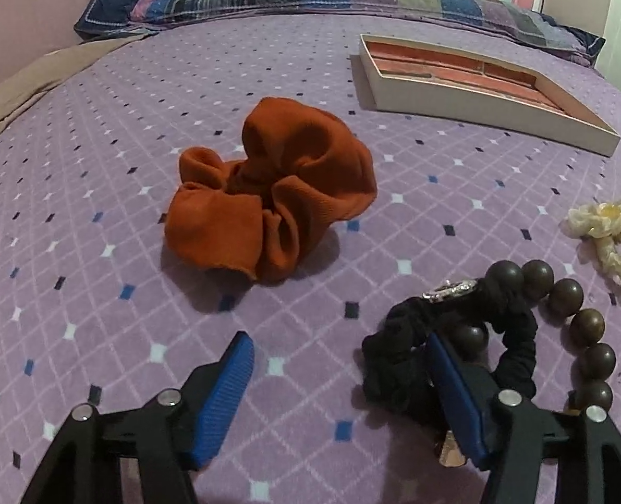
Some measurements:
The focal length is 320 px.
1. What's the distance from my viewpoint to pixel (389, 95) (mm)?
Approximately 261 millimetres.
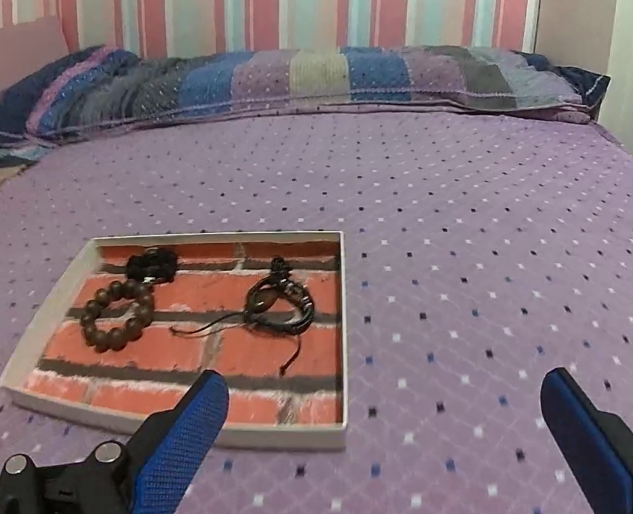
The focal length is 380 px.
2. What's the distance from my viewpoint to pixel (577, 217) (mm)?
Approximately 474 millimetres.
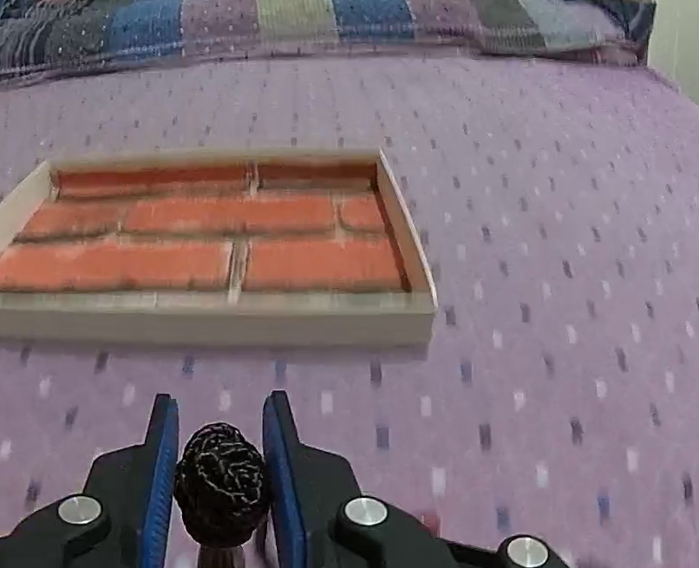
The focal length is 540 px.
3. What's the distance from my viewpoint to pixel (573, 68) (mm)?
Approximately 1057 millimetres.
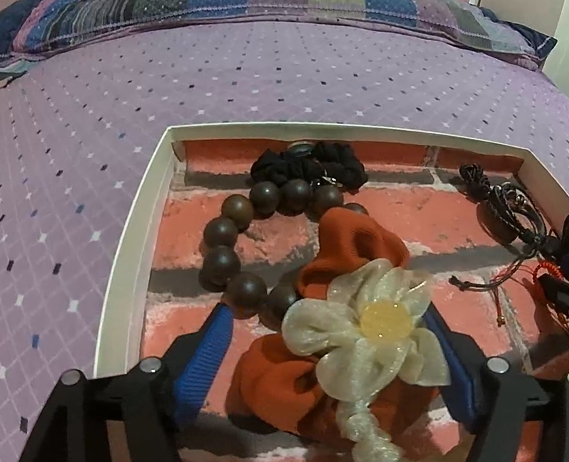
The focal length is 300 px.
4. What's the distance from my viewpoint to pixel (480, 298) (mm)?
Approximately 149 millimetres.
